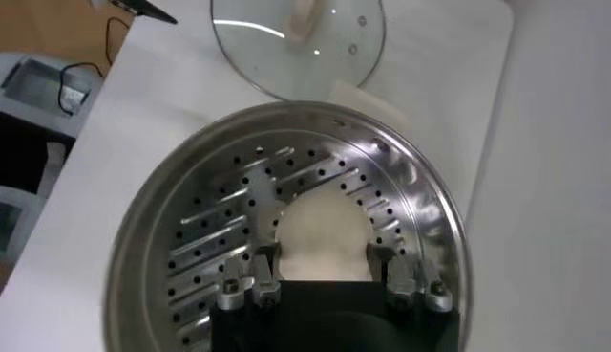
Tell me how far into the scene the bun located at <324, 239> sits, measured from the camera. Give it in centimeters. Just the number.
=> 22.6
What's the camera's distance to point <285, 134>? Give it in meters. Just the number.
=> 0.333
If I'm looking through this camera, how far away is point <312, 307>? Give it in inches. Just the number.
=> 5.8
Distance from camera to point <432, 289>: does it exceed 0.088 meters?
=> yes
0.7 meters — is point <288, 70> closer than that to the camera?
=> yes
